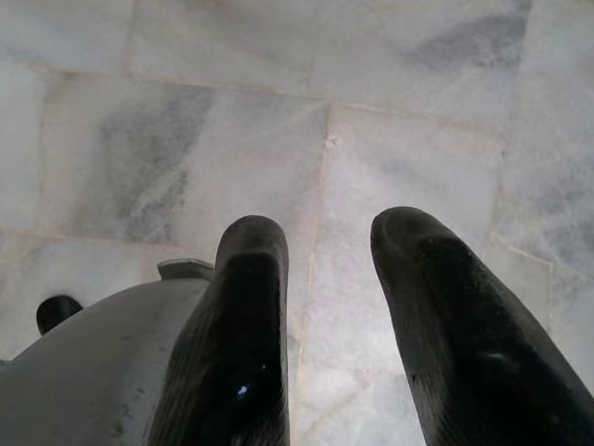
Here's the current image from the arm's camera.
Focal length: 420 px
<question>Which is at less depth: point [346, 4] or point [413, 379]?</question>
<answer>Point [413, 379].</answer>
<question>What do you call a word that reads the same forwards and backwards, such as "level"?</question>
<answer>It is called a palindrome.</answer>
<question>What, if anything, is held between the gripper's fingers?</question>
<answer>Nothing is held between the fingers; only the floor shows in the gap.</answer>
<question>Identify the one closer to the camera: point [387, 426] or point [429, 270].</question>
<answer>Point [429, 270].</answer>
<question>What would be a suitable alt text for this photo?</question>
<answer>Two black gripper fingers reach over a pale marble tiled floor, with a rounded grey object at the lower left.</answer>
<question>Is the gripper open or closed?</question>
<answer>It is open</answer>
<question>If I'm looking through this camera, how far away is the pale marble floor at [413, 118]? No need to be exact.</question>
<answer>26 inches.</answer>
